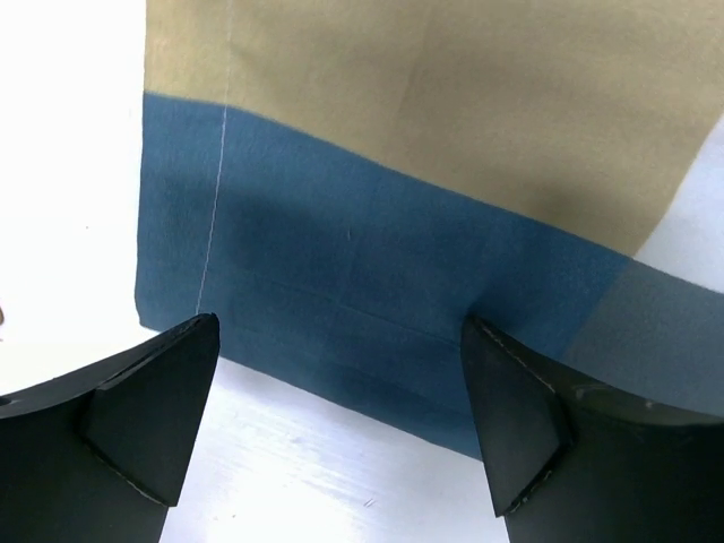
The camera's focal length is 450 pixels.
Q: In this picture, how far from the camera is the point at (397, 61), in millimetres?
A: roughly 114 millimetres
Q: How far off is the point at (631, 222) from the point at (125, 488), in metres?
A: roughly 0.138 metres
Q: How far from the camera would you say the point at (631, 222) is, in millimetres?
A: roughly 118 millimetres
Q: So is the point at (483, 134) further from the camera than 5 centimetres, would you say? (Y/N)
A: Y
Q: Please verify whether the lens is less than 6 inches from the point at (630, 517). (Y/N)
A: Y
